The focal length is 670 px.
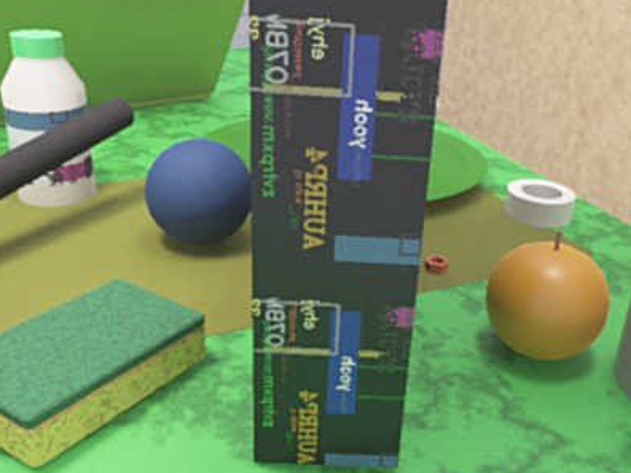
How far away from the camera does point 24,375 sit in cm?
27.4

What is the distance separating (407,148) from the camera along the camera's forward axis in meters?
0.207

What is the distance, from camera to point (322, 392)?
0.248 m

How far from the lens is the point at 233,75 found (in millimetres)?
904

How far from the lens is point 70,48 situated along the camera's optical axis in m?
0.625

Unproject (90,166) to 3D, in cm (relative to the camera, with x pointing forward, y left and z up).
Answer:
(49.8, 15.9, 5.0)

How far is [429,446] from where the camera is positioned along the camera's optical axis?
0.273 m

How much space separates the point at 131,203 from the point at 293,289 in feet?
0.974

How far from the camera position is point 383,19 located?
19.1cm

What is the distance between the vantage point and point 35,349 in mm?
289

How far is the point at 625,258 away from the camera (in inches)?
17.24

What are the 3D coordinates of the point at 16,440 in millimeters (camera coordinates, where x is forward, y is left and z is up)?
(260, 109, -75)

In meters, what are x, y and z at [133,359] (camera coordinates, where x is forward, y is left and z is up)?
(0.286, 0.074, -0.050)
